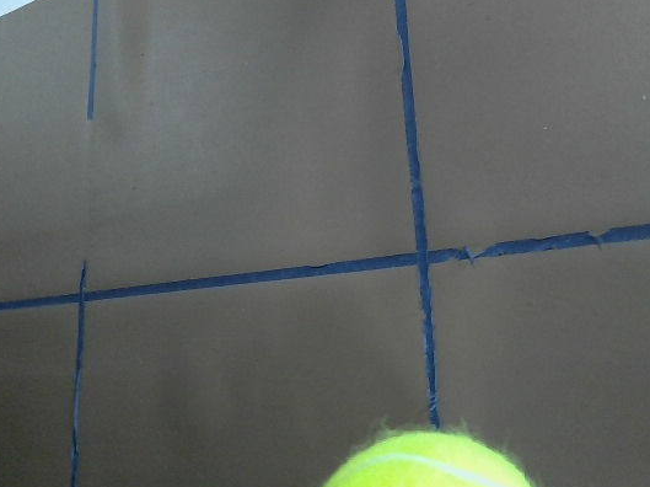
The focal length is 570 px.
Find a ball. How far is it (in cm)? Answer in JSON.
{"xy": [413, 472], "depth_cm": 14.6}
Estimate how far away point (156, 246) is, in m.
0.58
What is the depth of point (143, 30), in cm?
64.6
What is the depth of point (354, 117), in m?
0.50
